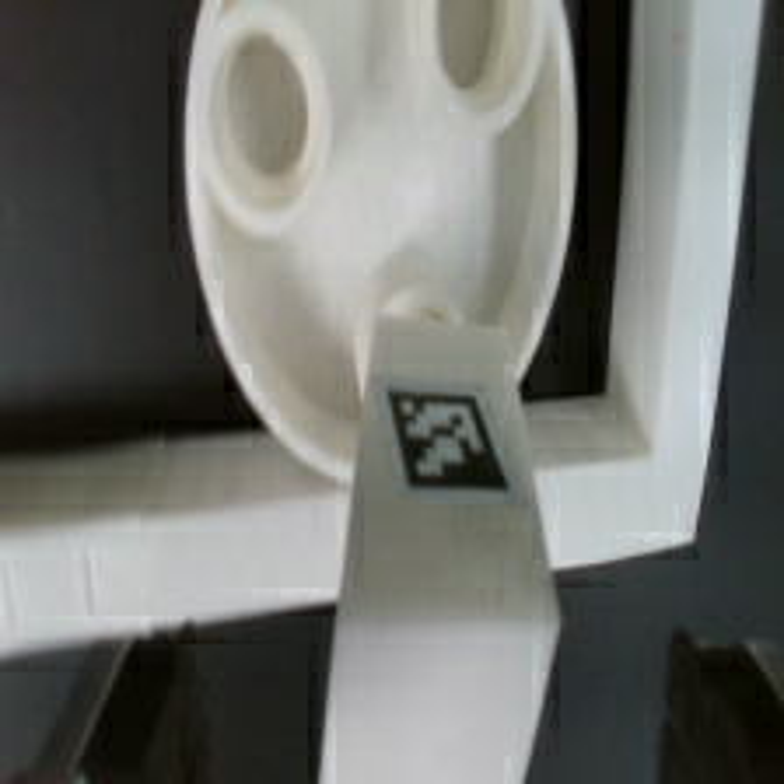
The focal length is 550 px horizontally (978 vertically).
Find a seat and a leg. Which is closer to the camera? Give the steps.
Seat: pixel (351, 159), depth ≈ 16.2 cm
Leg: pixel (442, 561), depth ≈ 8.9 cm
Comparison: 8.9 < 16.2
Answer: leg
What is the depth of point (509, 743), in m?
0.090
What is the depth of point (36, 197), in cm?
15.8
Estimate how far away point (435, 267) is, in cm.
17.4
